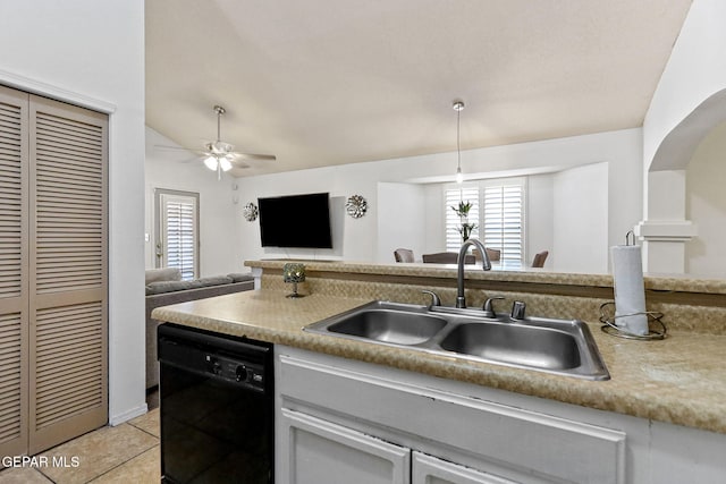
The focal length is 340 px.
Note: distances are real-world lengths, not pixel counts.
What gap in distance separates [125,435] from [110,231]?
4.05 ft

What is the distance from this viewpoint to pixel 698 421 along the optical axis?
605 mm

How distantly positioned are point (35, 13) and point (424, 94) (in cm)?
306

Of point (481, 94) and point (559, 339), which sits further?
point (481, 94)

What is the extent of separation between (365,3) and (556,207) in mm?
3769

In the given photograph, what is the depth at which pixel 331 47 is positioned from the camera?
319cm

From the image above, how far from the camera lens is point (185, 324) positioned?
1.29 m

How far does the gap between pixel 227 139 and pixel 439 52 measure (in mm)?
3724

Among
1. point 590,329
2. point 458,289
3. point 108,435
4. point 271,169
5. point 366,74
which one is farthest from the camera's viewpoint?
point 271,169

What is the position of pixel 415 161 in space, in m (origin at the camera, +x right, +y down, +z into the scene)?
(0.80, -1.22, 5.11)

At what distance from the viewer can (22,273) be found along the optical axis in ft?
5.82

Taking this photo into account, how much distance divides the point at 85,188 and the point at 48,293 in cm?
63

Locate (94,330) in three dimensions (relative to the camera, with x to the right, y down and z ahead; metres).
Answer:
(-1.64, 0.54, 2.05)

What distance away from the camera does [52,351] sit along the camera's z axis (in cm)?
189

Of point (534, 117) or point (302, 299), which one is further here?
point (534, 117)

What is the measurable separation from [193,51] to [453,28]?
2684 millimetres

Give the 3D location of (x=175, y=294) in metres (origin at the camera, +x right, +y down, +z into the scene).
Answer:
(-1.47, 0.41, 2.63)

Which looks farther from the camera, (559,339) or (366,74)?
(366,74)

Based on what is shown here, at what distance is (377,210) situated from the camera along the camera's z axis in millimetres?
5383

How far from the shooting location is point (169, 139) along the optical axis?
18.9 feet

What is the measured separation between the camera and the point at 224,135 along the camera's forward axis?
209 inches

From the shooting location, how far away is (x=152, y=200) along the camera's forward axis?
17.9 ft

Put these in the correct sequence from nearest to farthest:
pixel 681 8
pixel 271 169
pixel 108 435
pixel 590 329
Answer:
pixel 590 329 → pixel 108 435 → pixel 681 8 → pixel 271 169
